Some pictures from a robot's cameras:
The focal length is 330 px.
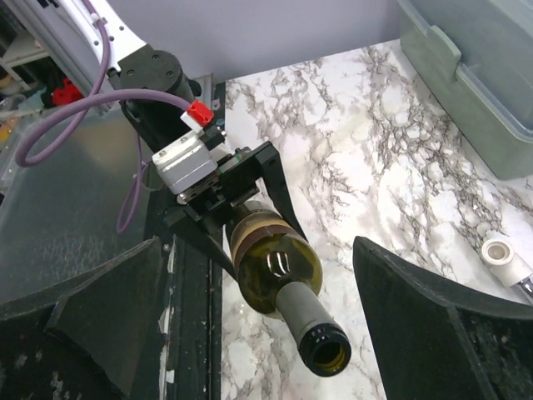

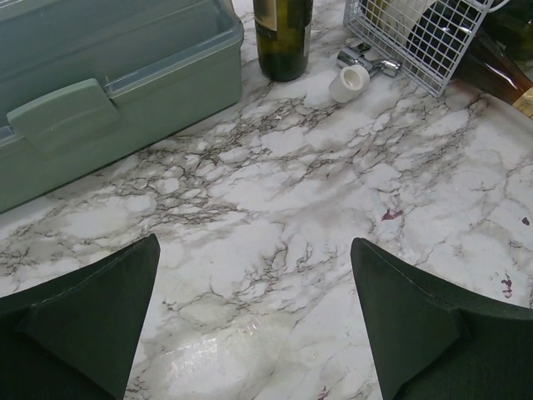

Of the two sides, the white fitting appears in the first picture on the right.
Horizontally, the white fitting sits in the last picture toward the right.
